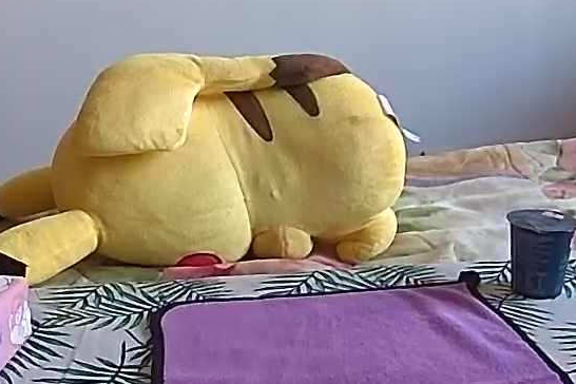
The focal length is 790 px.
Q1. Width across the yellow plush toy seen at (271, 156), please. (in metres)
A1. ~0.216 m

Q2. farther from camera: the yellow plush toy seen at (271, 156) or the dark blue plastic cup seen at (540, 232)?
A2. The yellow plush toy

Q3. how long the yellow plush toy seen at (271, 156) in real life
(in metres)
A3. ~0.452 m

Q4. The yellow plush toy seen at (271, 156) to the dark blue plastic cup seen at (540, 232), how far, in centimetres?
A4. ~30.4 cm

